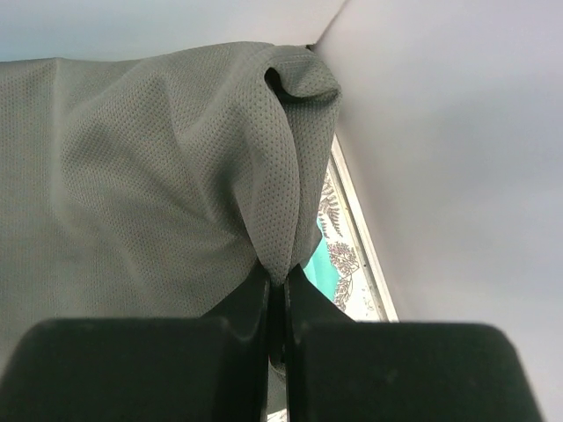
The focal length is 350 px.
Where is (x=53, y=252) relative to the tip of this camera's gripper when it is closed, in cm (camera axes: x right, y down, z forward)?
(-10.9, -0.1, 1.5)

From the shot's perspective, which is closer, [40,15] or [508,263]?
[40,15]

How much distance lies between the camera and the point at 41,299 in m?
0.165

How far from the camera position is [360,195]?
12.61 inches

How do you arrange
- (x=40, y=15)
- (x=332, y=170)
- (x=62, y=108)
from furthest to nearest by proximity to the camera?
1. (x=332, y=170)
2. (x=40, y=15)
3. (x=62, y=108)

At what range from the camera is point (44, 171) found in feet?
0.539

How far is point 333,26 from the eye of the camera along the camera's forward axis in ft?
0.957

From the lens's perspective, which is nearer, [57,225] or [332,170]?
[57,225]

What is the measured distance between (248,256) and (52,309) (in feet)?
0.348

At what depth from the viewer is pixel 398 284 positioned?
1.040 ft

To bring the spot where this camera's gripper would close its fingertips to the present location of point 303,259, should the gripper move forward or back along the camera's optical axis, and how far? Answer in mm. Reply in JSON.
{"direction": "back", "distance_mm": 25}

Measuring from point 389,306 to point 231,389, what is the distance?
298 millimetres

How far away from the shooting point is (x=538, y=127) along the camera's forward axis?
0.585 ft

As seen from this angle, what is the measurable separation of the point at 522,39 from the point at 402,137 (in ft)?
0.330

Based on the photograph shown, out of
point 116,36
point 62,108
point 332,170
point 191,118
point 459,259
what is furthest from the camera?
point 332,170

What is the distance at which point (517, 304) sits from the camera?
0.222 m

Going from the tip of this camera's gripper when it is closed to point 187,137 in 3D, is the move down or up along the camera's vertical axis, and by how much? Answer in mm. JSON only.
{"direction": "up", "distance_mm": 45}

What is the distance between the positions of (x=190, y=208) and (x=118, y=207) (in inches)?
1.40

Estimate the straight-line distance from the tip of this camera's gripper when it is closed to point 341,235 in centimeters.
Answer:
15.8

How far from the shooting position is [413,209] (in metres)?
0.276

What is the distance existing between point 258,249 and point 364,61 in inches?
8.72

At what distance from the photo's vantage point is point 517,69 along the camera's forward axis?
0.178 m

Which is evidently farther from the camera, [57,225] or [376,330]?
[57,225]

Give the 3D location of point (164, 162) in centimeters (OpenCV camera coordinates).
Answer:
(-4.6, -2.1, 13.6)

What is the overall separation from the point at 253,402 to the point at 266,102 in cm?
7.7

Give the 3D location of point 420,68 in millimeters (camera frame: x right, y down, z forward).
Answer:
(93, -98, 229)

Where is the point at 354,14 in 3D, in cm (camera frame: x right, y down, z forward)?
(5.7, -15.5, 26.6)
